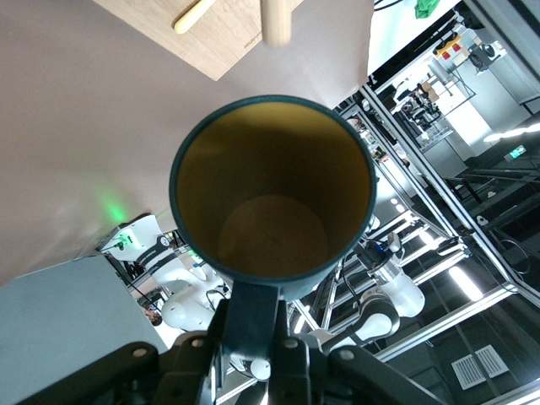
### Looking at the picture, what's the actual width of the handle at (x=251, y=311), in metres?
Maybe 0.019 metres.

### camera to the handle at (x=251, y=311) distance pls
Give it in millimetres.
About 122 millimetres.

